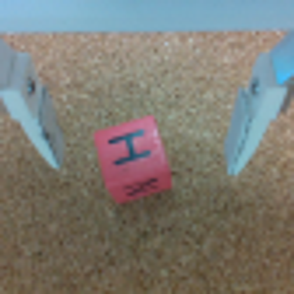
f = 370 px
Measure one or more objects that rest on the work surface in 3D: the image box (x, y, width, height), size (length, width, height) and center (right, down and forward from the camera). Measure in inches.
- red cube: [94, 116, 78, 87]; [1.4, 1.2, 1.9]; [-0.2, 0.4, 8.2] in

